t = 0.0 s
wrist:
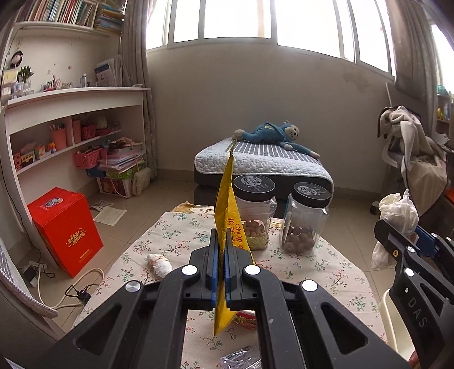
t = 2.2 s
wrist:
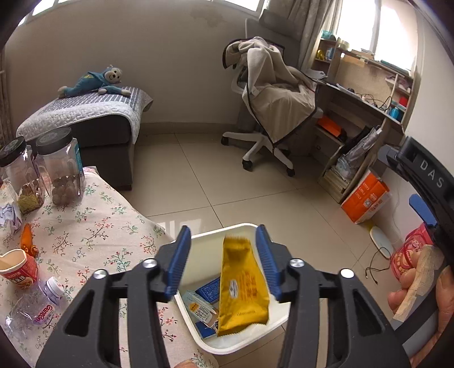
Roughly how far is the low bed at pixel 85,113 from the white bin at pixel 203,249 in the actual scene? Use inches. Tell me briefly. Roughly 22.4 inches in a straight line.
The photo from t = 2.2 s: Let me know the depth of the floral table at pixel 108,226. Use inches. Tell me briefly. Roughly 11.2 inches from the viewpoint.
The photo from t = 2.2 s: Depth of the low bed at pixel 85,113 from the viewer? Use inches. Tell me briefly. Somewhere near 16.2 inches.
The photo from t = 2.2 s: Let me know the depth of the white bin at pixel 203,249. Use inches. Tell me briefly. It's 13.4 inches away.
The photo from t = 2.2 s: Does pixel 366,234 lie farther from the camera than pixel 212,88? no
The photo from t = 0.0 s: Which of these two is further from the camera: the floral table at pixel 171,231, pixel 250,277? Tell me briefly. The floral table at pixel 171,231 is the more distant one.
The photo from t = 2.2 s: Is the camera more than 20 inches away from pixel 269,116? yes
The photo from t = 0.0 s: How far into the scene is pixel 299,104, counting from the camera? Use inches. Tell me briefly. Somewhere near 41.8 inches.
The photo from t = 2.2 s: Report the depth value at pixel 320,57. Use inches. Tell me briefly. Roughly 44.1 inches.
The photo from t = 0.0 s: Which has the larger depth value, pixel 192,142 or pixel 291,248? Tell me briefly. Pixel 192,142.
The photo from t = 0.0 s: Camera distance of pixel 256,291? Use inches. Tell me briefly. 2.7 inches, roughly.
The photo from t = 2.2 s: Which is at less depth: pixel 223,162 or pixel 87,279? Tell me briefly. Pixel 87,279 is closer to the camera.
